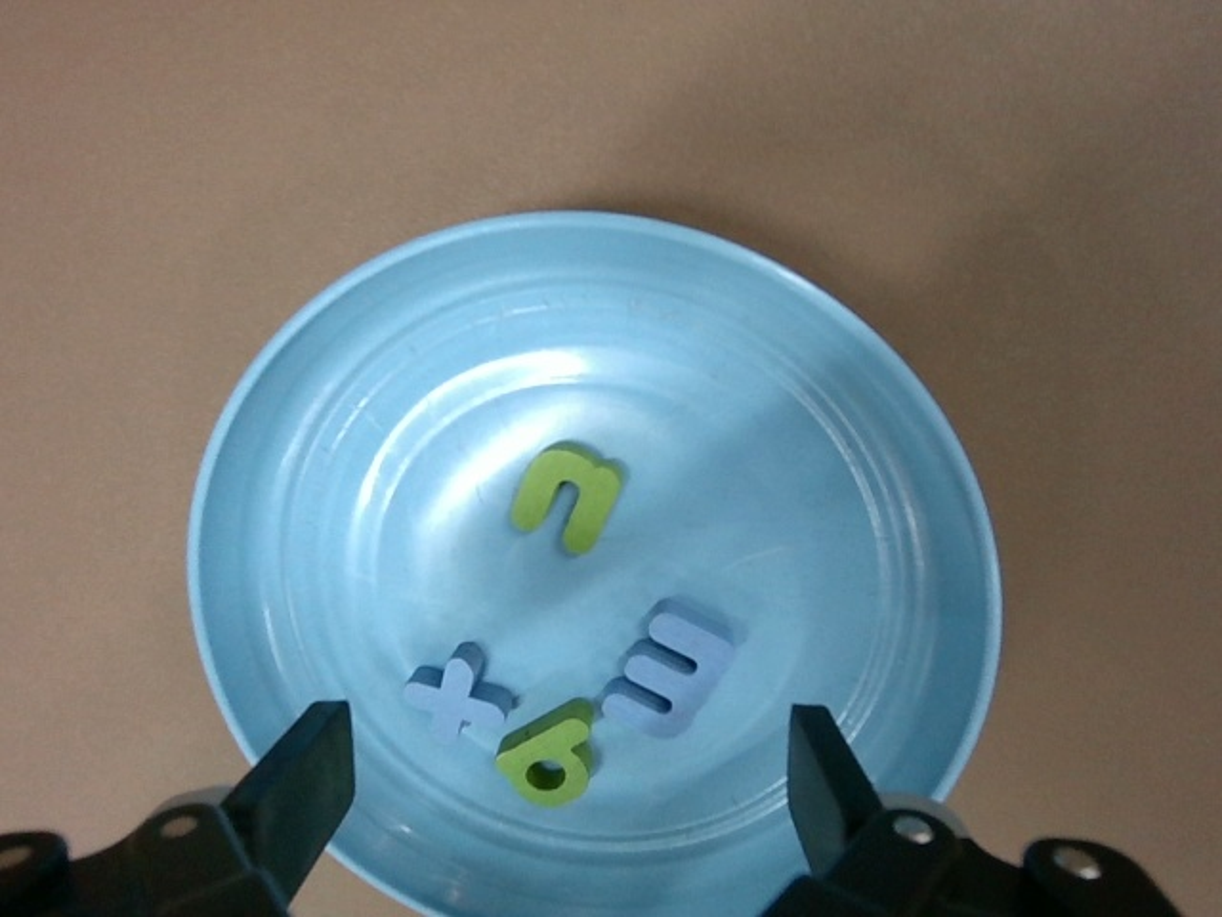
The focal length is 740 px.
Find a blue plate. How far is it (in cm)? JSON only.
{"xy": [919, 480], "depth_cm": 16.9}
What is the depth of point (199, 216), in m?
0.19
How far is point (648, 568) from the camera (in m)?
0.20
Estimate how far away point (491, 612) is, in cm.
20.6
